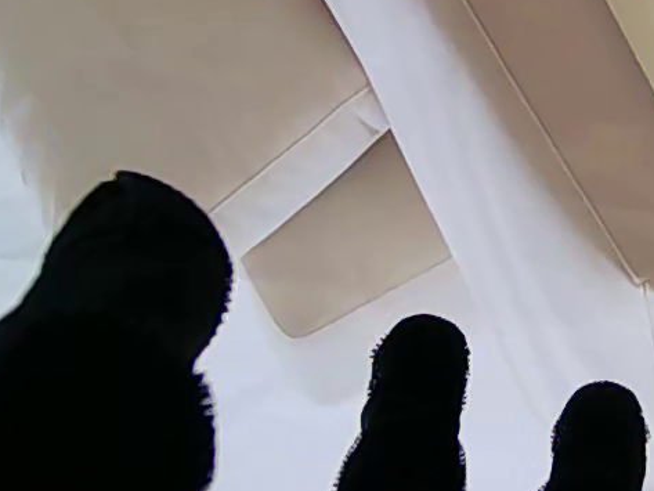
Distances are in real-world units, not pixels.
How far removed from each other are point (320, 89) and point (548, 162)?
0.16m

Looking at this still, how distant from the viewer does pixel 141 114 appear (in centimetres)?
52.1

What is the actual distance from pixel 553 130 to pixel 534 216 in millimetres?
57

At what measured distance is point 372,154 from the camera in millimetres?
511

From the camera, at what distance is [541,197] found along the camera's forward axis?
1.561 feet

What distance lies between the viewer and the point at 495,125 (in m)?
0.47

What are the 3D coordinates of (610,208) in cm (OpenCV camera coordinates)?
(18.4, -2.4, 46.6)

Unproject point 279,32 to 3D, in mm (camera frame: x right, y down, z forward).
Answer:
(-28, -141, 511)

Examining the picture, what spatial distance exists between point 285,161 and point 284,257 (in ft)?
0.21

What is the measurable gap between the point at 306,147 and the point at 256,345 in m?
0.13

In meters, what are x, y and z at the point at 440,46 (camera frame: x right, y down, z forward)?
(0.073, -0.127, 0.474)

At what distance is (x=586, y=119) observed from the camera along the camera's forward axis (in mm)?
456

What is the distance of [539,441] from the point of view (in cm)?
49.1

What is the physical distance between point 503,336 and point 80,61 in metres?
0.33

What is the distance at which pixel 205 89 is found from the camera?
0.52 m

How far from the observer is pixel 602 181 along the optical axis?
0.46 m

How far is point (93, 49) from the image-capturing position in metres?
0.52

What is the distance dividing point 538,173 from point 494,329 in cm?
10.7
